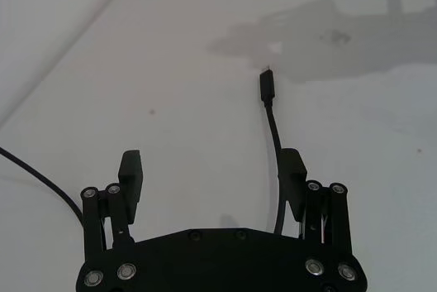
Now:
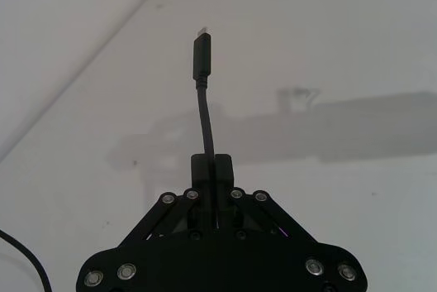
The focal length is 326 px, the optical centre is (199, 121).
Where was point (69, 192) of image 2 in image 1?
[85, 139]
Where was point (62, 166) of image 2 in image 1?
[77, 113]
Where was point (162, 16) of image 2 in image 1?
out of view
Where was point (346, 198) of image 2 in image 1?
[388, 154]
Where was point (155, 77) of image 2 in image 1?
[176, 19]
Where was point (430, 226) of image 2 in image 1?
out of view
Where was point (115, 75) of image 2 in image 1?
[132, 18]
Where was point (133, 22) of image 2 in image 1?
out of view
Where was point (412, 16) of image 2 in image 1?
out of view
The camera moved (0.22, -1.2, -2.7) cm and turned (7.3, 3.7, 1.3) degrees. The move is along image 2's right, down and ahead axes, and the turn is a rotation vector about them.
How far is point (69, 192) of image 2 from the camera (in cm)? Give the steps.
Same point in image 1: (85, 139)
Lens distortion: small
Without the rotation = (85, 139) rotated by (-7.3, -3.7, -1.3) degrees = (60, 185)
Disparity in x = 60 - 69 = -9 px, too small to triangulate
Depth: about 32.3 cm
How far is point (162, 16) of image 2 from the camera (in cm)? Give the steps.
Same point in image 1: out of view, so can't triangulate
Depth: about 50.0 cm
